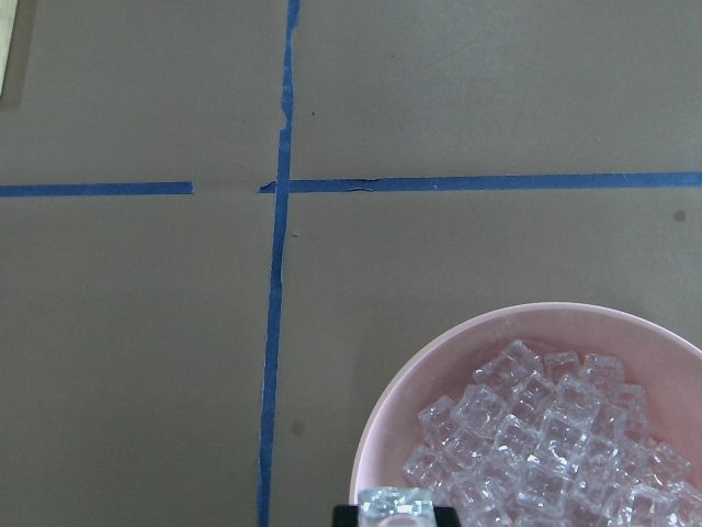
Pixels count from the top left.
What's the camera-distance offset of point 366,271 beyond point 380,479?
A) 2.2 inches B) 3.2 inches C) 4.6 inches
B
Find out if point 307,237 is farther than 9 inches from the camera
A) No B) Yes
B
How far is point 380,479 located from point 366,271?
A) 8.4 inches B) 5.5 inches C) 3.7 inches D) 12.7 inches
B
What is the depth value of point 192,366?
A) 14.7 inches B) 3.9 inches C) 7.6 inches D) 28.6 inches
A
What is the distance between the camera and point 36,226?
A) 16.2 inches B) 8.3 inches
A
